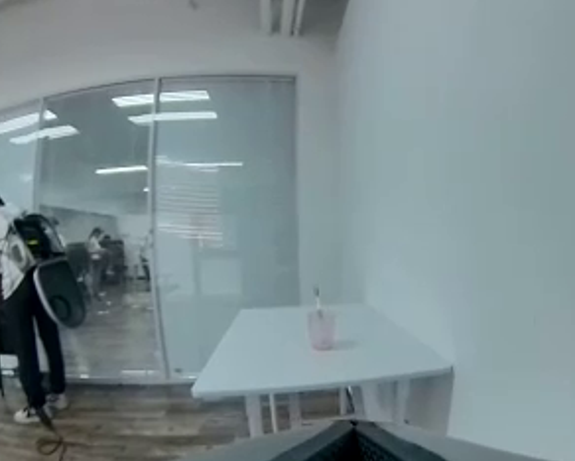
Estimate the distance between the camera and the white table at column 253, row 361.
About 0.7 metres

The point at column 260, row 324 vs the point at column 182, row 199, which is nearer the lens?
The point at column 260, row 324

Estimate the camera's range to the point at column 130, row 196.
About 2.3 metres

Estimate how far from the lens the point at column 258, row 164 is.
About 2.3 metres

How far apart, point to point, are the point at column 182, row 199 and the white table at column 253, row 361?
About 1.8 metres

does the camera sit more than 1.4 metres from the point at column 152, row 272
Yes

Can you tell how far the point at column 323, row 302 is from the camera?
About 2.2 metres

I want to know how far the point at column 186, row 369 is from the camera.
About 2.2 metres

